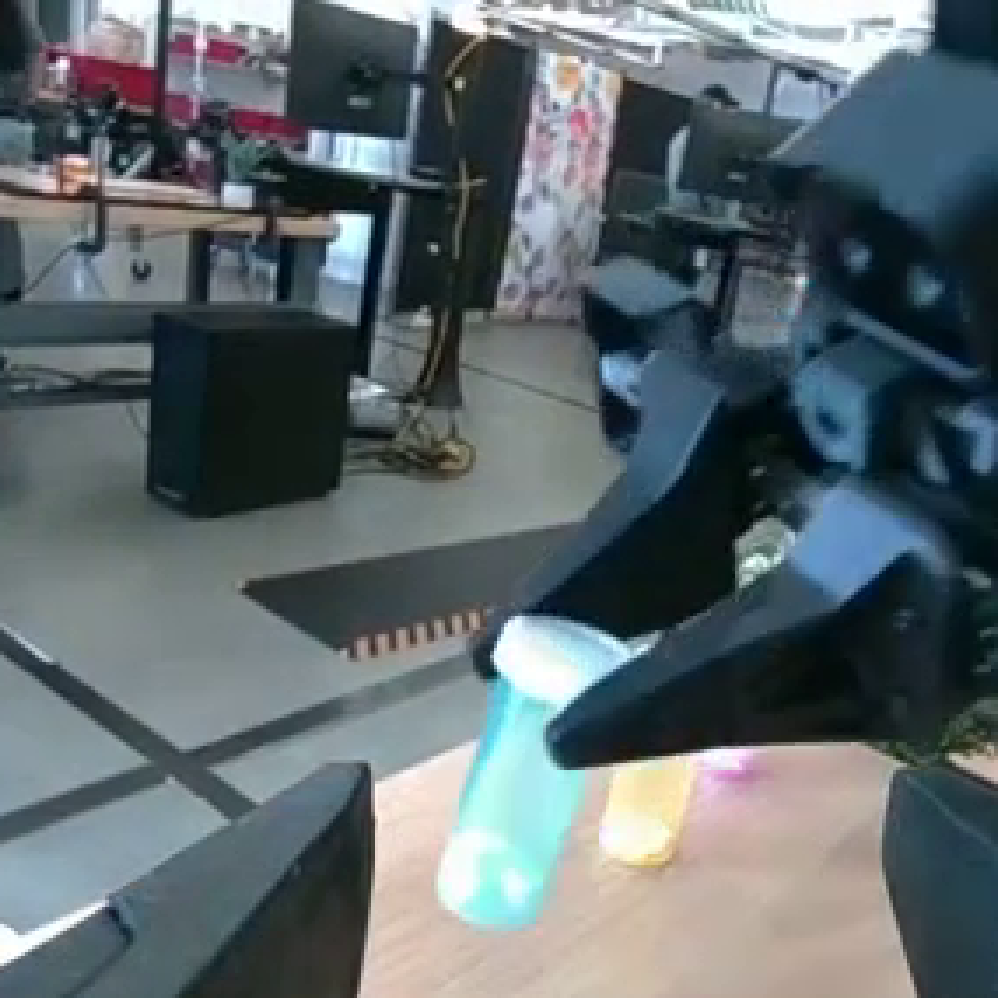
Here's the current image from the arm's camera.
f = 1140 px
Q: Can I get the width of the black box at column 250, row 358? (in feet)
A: 1.9 feet.
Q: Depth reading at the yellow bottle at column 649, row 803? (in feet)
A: 1.1 feet.
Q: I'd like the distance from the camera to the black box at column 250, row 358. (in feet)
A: 10.6 feet.
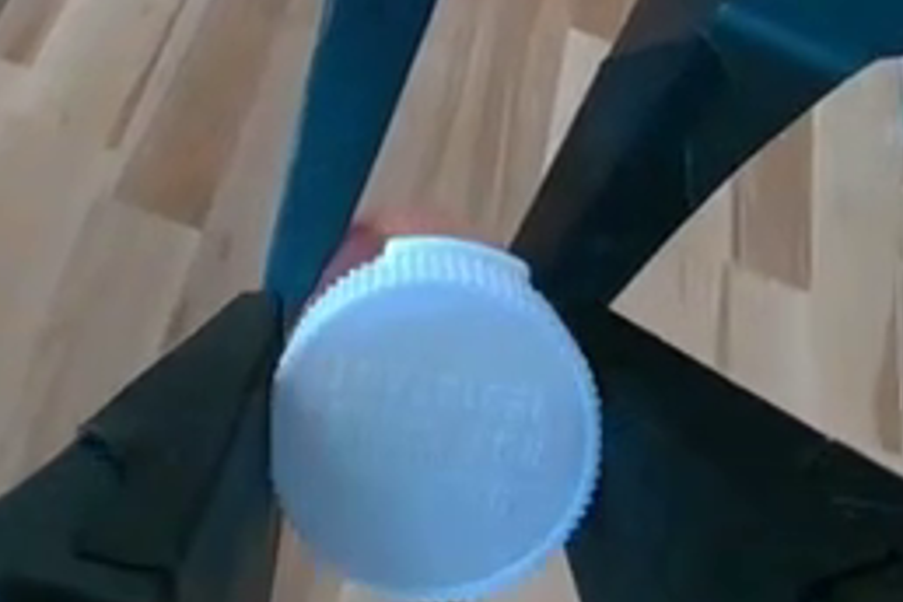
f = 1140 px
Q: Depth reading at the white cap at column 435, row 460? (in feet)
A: 0.3 feet.
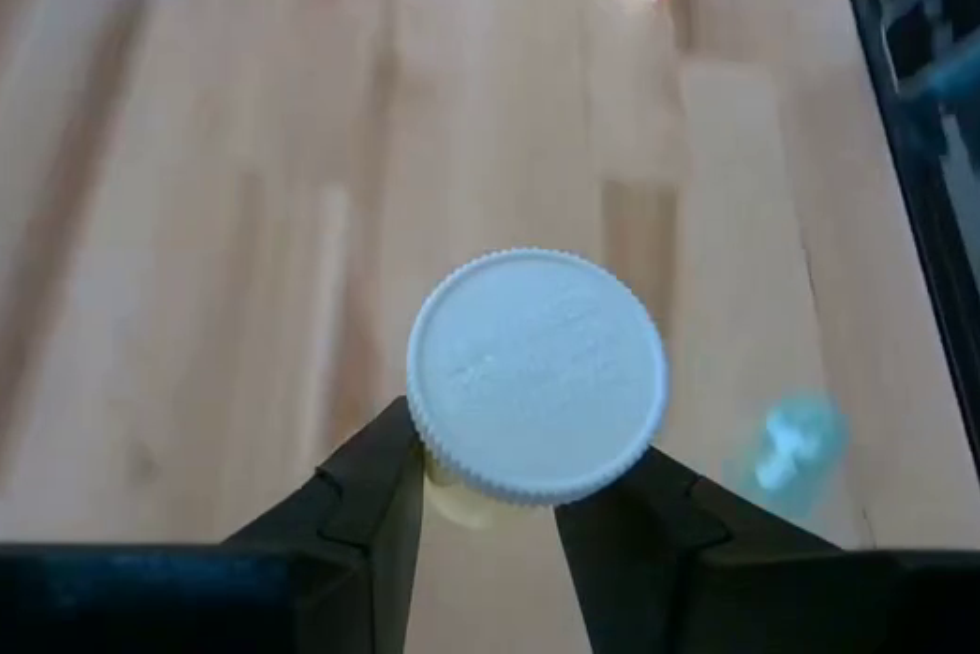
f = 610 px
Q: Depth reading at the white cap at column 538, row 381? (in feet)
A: 0.2 feet.
